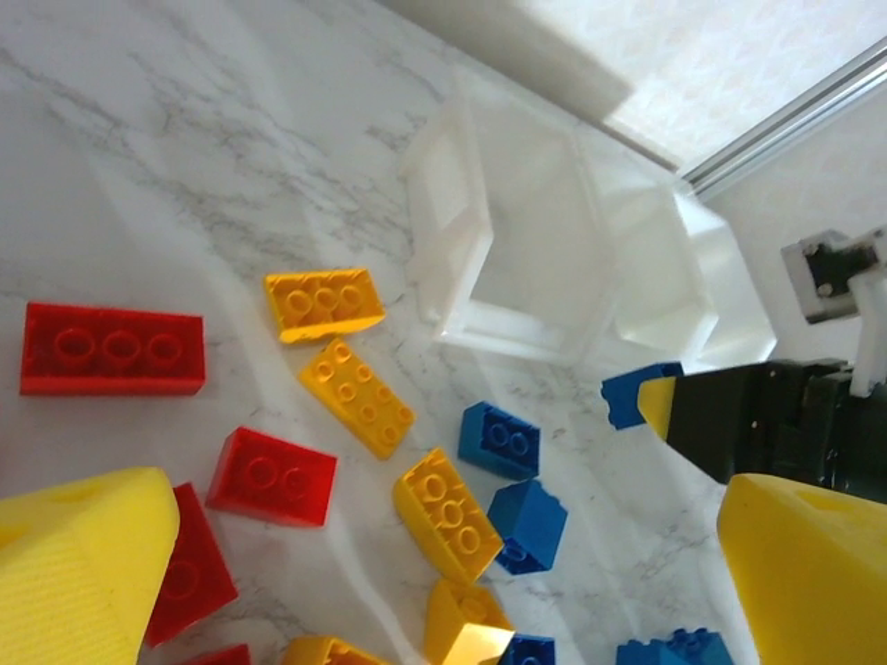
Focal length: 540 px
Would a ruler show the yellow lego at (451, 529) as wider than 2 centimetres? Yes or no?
Yes

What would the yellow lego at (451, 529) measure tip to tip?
The maximum extent of the yellow lego at (451, 529) is roughly 6.2 centimetres.

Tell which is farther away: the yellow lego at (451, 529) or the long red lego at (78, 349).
Seen from the camera, of the yellow lego at (451, 529) and the long red lego at (78, 349) the further one is the yellow lego.

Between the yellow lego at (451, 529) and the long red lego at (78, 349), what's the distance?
Between the yellow lego at (451, 529) and the long red lego at (78, 349), the distance is 18.8 centimetres.

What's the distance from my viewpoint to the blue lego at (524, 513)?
The camera is separated from the blue lego at (524, 513) by 29.4 centimetres.

